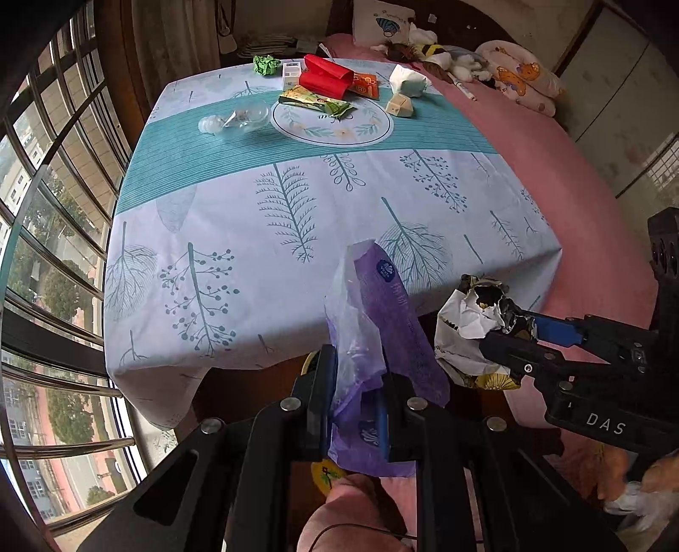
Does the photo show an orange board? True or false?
false

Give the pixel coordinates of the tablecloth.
276,238

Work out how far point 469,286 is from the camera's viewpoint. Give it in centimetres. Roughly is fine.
15

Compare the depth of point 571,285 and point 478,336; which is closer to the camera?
point 478,336

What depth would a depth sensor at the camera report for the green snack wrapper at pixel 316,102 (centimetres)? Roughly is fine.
33

